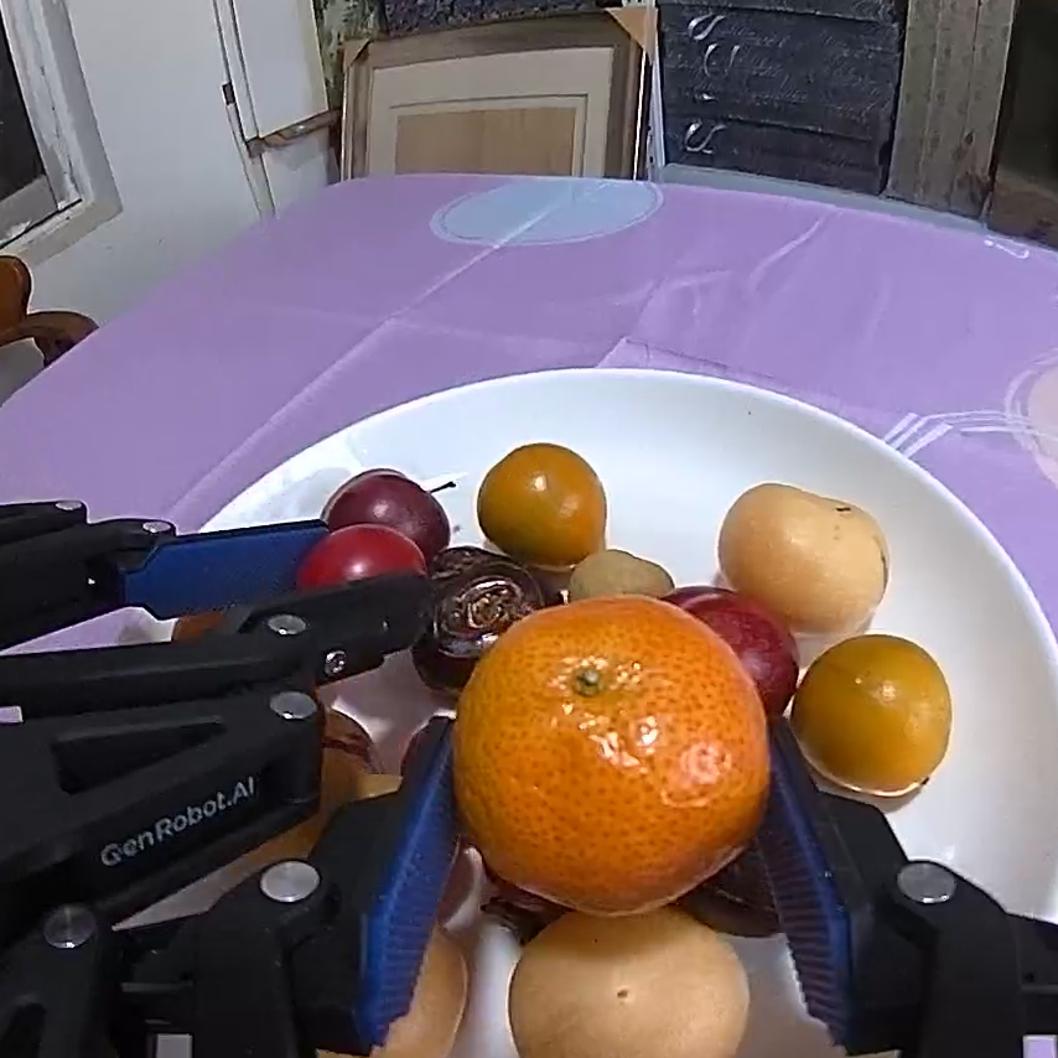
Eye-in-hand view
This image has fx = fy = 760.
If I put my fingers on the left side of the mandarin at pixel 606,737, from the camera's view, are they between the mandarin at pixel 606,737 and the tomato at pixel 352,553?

Yes

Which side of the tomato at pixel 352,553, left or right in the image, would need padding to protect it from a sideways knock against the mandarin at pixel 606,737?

Right

